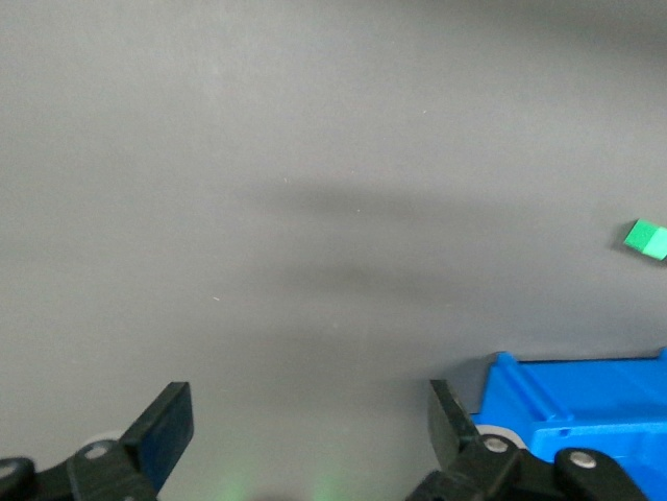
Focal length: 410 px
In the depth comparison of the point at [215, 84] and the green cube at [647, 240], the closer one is the point at [215, 84].
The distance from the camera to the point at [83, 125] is 43 centimeters.
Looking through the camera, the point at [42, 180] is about 44 centimeters away.
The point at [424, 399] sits 60 centimeters from the camera.
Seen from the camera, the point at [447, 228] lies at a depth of 51 centimeters.
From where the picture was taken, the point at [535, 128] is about 48 centimeters away.
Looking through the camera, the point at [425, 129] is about 46 centimeters away.
